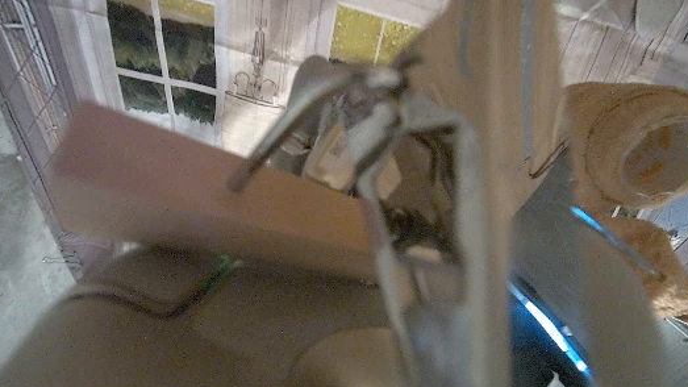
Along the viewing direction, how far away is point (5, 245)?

71.5 centimeters.

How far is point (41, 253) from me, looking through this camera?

81.7 centimeters.

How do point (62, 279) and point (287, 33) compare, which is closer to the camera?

Point (287, 33).

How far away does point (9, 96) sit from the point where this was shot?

53.0 centimeters.

